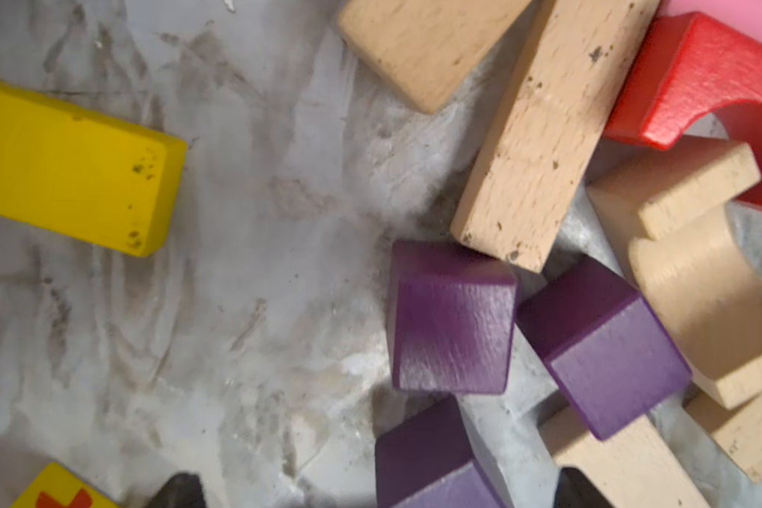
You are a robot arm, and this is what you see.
1. Trimming one side off the image so that the plain wooden bar at <557, 109> stays in, which side goes, the right or left?
left
2. Would the red arch at <760, 109> have to move rightward in the image to sit directly above or below the tilted purple cube at <439, 492>?
no
3. If the red arch at <760, 109> were moved halfway toward the plain wooden bar at <557, 109>, would it then be left of the plain wooden bar at <557, 109> in the camera's view?
no
